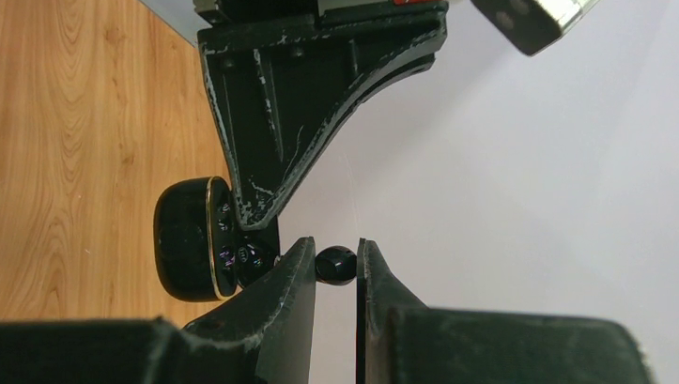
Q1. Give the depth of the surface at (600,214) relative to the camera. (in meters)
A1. 0.554 meters.

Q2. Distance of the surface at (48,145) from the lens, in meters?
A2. 0.454 meters.

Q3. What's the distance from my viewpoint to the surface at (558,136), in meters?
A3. 0.599 meters.

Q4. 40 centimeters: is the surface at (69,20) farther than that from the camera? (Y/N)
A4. Y.

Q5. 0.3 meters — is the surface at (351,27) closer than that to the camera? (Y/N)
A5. Y.

